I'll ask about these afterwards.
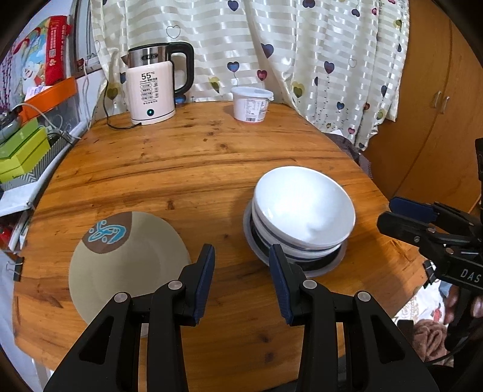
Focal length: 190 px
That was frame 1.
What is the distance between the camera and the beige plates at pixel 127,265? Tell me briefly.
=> About 16.6 centimetres.
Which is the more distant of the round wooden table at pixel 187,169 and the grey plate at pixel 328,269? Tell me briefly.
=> The round wooden table sits farther back.
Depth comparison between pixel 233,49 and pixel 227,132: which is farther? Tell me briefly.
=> Pixel 233,49 is deeper.
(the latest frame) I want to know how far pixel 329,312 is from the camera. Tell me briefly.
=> The depth is 5.7 centimetres.
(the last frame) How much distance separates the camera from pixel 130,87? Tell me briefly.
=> About 36.8 centimetres.
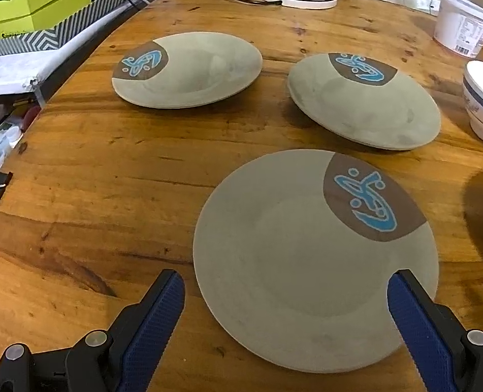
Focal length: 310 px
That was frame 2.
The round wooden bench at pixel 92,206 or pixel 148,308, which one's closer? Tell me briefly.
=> Pixel 148,308 is closer to the camera.
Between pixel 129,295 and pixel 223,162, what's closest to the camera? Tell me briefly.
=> Pixel 129,295 is closer to the camera.
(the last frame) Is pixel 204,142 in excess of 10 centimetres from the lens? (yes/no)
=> Yes
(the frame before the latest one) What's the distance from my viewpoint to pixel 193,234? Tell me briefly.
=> Looks like 22.9 centimetres.
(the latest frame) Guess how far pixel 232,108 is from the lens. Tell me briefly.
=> I'd estimate 26.8 centimetres.
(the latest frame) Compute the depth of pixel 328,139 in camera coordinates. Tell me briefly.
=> The camera is 24.5 centimetres from pixel 328,139.
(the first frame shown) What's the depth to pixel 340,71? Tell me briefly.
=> About 63.2 centimetres.
